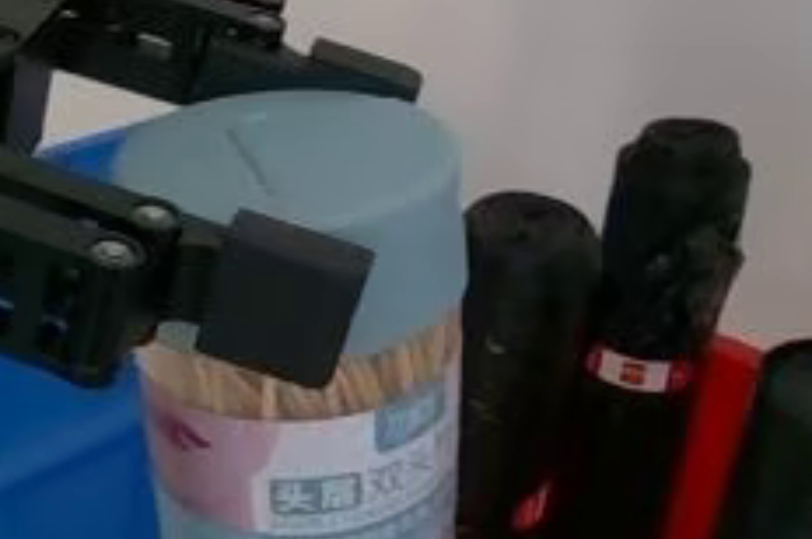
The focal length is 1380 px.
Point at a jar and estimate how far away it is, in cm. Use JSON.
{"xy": [306, 414], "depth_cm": 18.4}
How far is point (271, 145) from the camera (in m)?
0.193
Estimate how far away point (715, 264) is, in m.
0.393
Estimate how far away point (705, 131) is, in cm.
39.7
